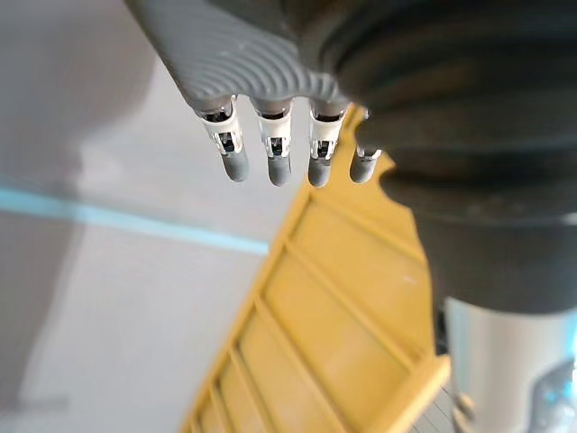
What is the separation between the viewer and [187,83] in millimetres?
79

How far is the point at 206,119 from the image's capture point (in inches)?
4.54

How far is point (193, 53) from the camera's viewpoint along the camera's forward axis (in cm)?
6.6

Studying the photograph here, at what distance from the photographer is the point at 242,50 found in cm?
6.2

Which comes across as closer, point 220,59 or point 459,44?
point 459,44

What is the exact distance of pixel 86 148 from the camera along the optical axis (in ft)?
2.024

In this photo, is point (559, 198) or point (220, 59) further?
point (220, 59)

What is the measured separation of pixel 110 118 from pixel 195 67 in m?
0.705

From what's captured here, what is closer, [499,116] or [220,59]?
[499,116]

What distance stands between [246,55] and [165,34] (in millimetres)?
18

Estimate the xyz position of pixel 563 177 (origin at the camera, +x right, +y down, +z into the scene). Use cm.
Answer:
(4.8, -0.9, 4.8)

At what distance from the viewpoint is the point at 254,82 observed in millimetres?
74

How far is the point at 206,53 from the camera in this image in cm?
6.5

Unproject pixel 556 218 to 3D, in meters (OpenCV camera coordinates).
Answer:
(0.041, -0.001, 0.042)

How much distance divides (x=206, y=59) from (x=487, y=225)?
7.2 cm

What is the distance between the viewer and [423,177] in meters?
0.054

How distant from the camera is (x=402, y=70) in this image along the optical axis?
0.159 feet

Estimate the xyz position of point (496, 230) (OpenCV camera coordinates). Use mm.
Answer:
(35, 1, 48)

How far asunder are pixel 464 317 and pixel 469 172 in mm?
31

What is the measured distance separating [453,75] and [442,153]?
1.3cm
